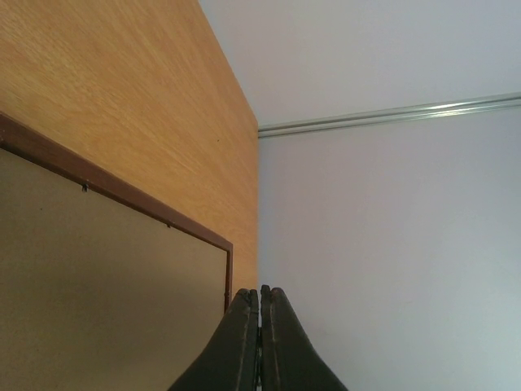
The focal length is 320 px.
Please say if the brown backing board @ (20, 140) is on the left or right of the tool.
left
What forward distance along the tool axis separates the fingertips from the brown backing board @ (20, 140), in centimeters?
12.0 cm
